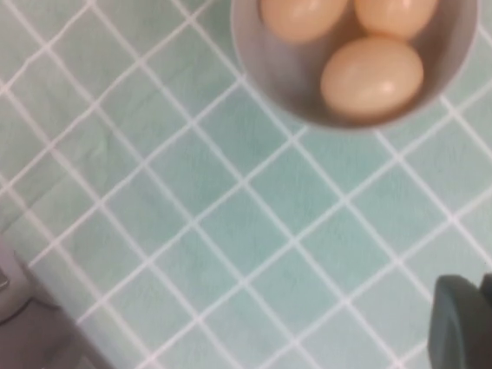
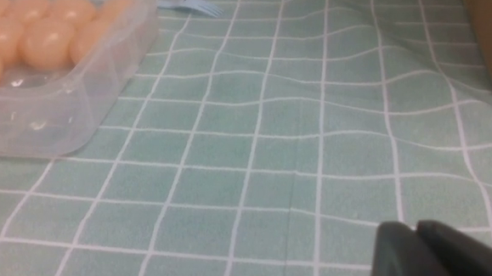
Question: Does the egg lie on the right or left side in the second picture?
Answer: left

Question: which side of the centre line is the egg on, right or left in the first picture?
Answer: right

